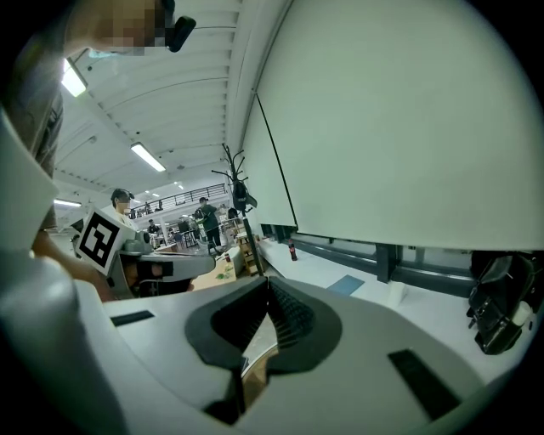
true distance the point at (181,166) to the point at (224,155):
4.3 feet.
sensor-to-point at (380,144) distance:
1.4 feet.
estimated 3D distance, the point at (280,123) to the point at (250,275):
7.2 feet.
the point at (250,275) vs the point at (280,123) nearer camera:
The point at (280,123).
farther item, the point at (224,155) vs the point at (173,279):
The point at (224,155).
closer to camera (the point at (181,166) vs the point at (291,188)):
The point at (291,188).
